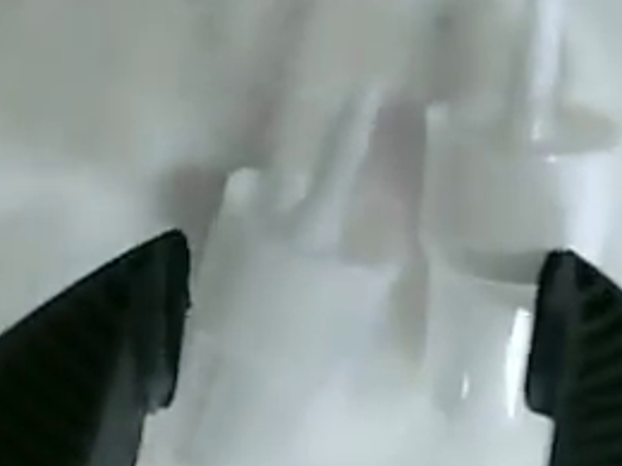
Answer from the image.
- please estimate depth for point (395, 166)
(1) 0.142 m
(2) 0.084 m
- 1
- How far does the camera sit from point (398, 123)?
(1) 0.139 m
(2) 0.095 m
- 1
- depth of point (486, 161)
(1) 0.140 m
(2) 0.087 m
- 1
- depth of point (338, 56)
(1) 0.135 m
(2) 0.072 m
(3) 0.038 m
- 1
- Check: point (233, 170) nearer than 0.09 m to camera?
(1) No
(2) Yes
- 1
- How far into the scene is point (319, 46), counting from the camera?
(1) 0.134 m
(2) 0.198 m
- 1
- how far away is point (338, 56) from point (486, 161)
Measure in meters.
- 0.024 m
